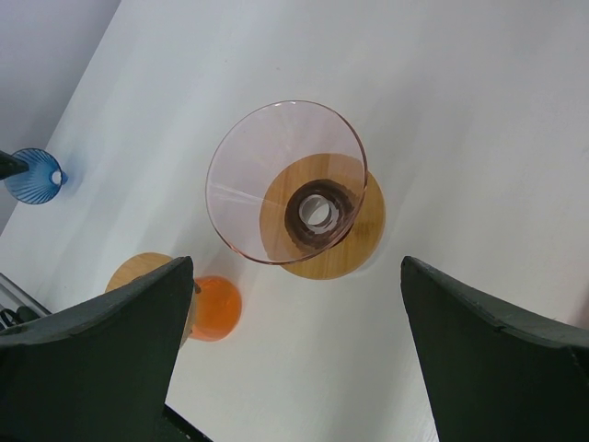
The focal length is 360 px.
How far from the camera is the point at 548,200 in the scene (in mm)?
395

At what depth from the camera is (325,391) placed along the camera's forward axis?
0.433 metres

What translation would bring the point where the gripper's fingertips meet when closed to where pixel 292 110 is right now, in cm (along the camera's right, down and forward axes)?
(-0.3, -9.8, 11.1)

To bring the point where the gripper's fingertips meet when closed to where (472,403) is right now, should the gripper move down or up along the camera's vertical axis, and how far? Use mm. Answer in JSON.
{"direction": "down", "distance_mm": 28}

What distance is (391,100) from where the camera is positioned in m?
0.488

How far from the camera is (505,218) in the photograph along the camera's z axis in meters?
0.406

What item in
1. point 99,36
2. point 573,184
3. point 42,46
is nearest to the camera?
point 573,184

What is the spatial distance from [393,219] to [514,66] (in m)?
0.241

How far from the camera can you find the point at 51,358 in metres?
0.065

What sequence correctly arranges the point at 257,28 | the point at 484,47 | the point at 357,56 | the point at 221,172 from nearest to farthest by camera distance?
the point at 221,172 → the point at 484,47 → the point at 357,56 → the point at 257,28

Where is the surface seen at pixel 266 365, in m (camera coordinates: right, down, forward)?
(-0.042, 0.183, 0.465)

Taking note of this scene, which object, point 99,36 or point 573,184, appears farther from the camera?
point 99,36

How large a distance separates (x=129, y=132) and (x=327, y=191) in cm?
48.3

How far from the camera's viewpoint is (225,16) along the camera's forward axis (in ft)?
2.083

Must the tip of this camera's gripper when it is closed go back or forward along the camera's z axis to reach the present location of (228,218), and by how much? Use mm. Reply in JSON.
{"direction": "forward", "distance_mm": 122}

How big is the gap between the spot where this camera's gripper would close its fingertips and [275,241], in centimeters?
19.4

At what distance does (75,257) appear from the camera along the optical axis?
0.629m

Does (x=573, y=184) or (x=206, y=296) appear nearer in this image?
(x=573, y=184)

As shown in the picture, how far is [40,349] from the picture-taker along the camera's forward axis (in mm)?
62

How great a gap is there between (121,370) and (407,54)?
52.5cm

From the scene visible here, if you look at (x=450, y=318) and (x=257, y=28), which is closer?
(x=450, y=318)

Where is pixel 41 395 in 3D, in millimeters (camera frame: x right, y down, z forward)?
(-46, 31, 63)

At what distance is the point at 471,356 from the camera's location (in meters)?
0.089

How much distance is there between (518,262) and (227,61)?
20.83 inches

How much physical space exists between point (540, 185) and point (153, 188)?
1.817 ft

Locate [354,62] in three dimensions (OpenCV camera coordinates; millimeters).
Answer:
(82, -235, 522)

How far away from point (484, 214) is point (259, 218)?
262 mm
